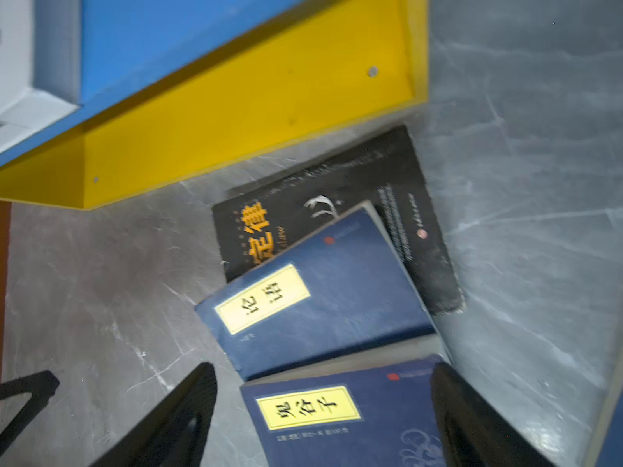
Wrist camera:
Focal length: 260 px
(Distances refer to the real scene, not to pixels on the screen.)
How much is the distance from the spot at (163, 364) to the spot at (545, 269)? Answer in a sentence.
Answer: As the crow flies, the spot at (163, 364) to the spot at (545, 269) is 40.6 centimeters.
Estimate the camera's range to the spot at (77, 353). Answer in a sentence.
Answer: Relative to the camera, the spot at (77, 353) sits at a depth of 41.7 centimeters.
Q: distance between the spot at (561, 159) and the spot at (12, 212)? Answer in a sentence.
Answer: The spot at (561, 159) and the spot at (12, 212) are 85.8 centimeters apart.
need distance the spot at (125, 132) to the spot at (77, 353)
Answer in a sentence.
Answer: In the real scene, the spot at (125, 132) and the spot at (77, 353) are separated by 32.1 centimeters, point to point.
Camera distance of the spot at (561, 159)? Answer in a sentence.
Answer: The estimated depth of the spot at (561, 159) from the camera is 18.2 centimeters.
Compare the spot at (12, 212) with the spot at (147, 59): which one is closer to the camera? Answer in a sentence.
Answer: Looking at the spot at (12, 212) and the spot at (147, 59), what sits nearer the lens is the spot at (147, 59).
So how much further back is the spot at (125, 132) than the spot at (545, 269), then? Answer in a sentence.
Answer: Relative to the camera, the spot at (125, 132) is deeper than the spot at (545, 269) by 20.4 centimeters.
